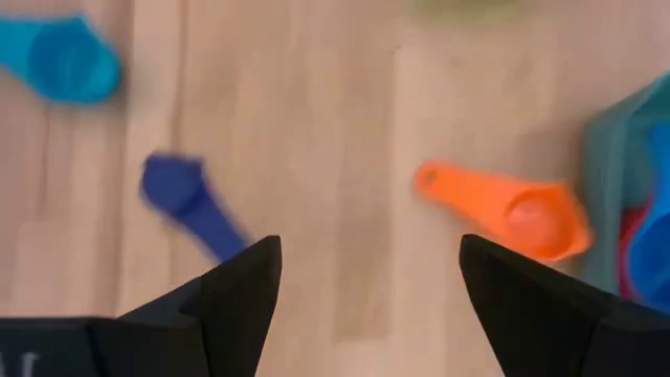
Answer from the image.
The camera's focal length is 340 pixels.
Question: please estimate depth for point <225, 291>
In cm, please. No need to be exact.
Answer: 7

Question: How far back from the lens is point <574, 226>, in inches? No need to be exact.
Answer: 10

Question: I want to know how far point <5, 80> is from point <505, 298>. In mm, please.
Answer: 410

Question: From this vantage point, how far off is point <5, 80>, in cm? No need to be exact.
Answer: 29

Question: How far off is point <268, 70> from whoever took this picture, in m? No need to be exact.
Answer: 0.29

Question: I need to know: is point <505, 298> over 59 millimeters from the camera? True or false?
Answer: True.

